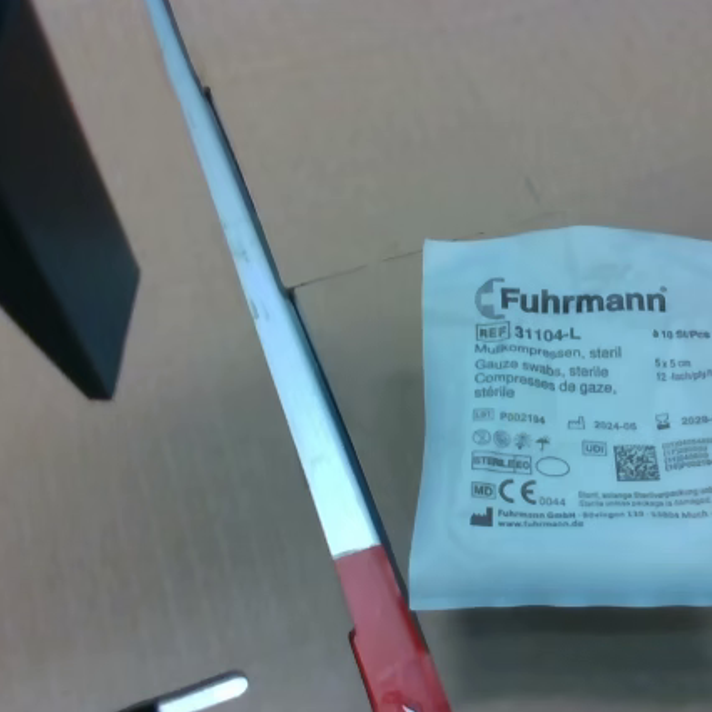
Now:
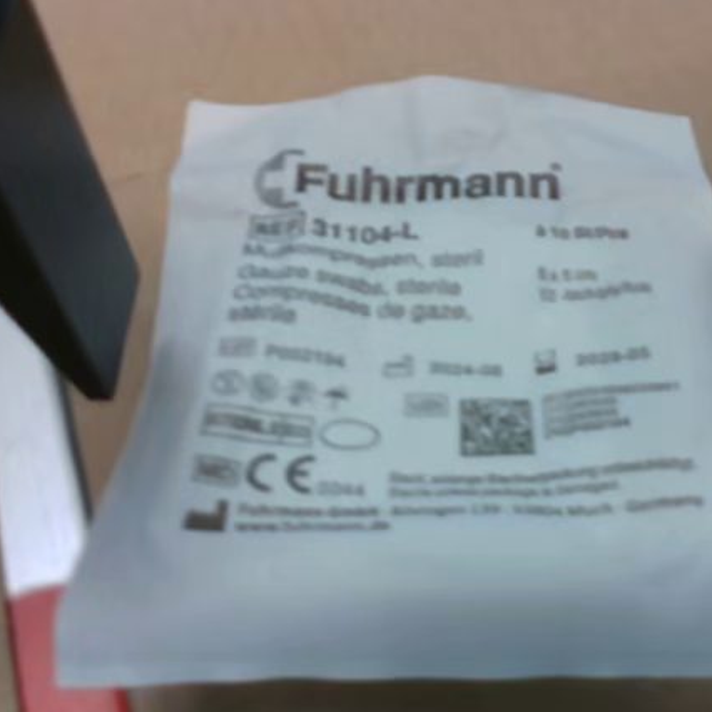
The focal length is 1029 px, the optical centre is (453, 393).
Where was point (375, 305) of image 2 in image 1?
[557, 383]
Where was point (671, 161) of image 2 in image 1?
out of view
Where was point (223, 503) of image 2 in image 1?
[489, 510]
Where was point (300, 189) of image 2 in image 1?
[504, 306]
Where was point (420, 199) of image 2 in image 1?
[578, 312]
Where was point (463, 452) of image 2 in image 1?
[618, 478]
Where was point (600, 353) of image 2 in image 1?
[696, 416]
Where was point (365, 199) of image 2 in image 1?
[544, 312]
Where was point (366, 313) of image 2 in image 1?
[553, 388]
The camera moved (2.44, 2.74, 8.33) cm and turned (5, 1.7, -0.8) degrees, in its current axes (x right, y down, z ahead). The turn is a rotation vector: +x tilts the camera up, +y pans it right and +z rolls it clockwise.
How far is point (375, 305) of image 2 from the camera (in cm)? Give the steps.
Same point in image 1: (557, 383)
Lens distortion: small
With the camera's turn undone = (557, 383) rotated by (-5, -1.7, 0.8) degrees = (526, 474)
Disparity in y = 474 - 305 = 169 px
Pixels from centre = 474 - 393 = 81 px
Depth = (focal length * move down - pixels from centre * move ahead) / disparity = (1029 * 2.74 - 81 * 8.33) / 169 = (2819.46 - 674.73) / 169 = 2144.73 / 169 = 12.7 cm
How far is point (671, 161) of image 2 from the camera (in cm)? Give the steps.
Same point in image 1: out of view, so can't triangulate
Depth by eye: about 13.8 cm
